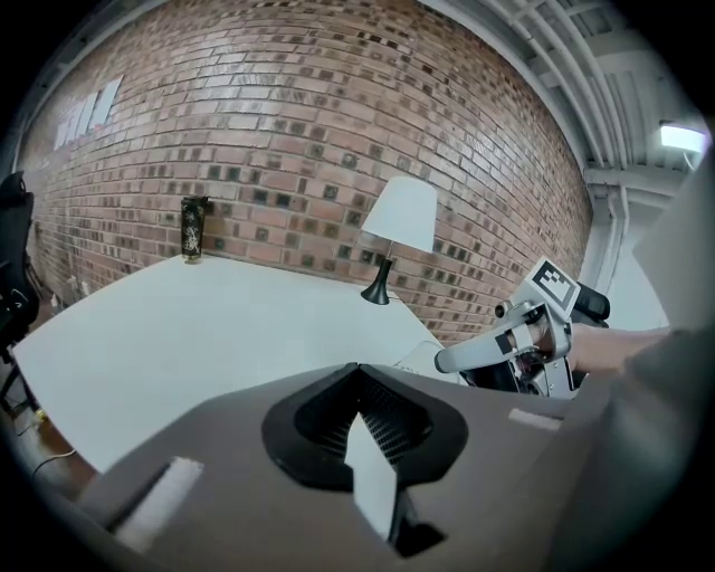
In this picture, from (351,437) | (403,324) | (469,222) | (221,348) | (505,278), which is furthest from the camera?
(505,278)

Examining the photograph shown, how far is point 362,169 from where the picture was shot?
19.66 inches

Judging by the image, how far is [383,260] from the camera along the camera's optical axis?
0.515m

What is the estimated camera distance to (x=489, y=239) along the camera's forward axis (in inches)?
27.29

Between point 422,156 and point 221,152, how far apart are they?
70.4cm

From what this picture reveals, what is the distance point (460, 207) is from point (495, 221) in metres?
0.252

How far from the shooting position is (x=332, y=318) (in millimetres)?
375

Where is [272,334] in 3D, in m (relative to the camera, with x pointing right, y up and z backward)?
(-0.148, -0.089, -0.268)

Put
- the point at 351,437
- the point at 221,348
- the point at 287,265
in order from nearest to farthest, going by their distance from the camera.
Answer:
the point at 351,437 < the point at 221,348 < the point at 287,265

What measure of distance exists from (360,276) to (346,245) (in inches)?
5.07

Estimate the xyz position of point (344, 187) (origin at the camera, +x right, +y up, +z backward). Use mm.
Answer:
(-43, 318, -512)

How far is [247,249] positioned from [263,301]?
28.0 cm

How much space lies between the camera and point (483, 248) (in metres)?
0.703

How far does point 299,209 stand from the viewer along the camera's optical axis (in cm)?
51.0

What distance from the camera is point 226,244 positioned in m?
0.494

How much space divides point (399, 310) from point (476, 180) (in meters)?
0.661

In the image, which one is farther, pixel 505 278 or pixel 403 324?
pixel 505 278

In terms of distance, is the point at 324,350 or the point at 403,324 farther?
the point at 403,324

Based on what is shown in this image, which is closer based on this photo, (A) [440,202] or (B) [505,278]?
(A) [440,202]

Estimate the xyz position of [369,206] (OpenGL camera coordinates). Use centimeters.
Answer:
(4.0, 26.6, -54.8)

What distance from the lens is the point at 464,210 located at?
2.020ft

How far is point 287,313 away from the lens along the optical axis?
34.1 centimetres

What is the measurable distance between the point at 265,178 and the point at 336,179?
0.233m
